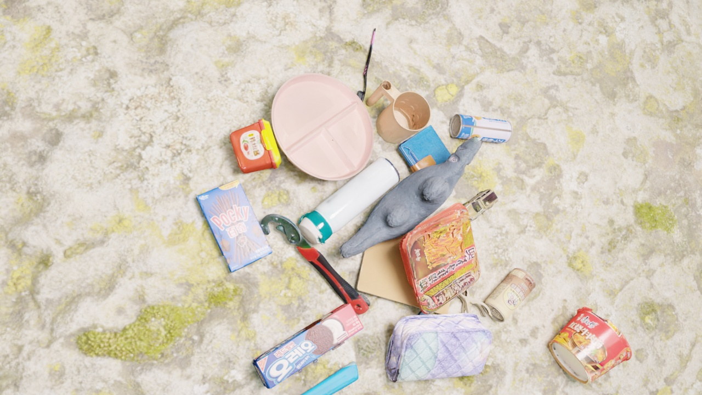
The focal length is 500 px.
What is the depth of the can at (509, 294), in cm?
108.3
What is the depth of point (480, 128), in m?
1.109
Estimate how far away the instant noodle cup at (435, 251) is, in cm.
99.8
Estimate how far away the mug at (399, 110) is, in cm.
104.8
